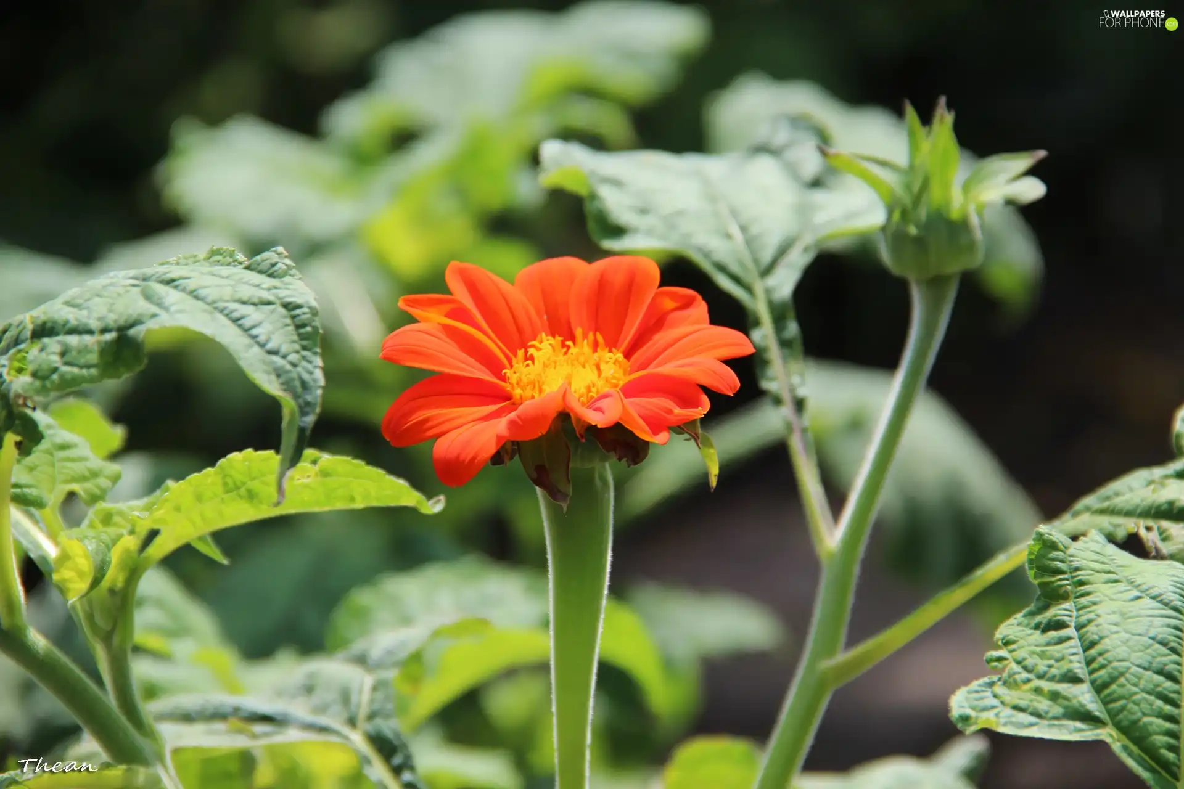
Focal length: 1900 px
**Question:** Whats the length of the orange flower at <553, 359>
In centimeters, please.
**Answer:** ~6.7 cm

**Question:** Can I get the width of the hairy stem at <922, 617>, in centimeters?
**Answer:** ~0.4 cm

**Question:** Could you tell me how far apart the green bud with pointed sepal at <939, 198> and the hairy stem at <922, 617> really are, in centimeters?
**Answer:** ~8.3 cm

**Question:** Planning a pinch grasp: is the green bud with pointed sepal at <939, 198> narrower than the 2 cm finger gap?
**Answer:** no

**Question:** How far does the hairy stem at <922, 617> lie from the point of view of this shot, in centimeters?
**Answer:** ~36.4 cm

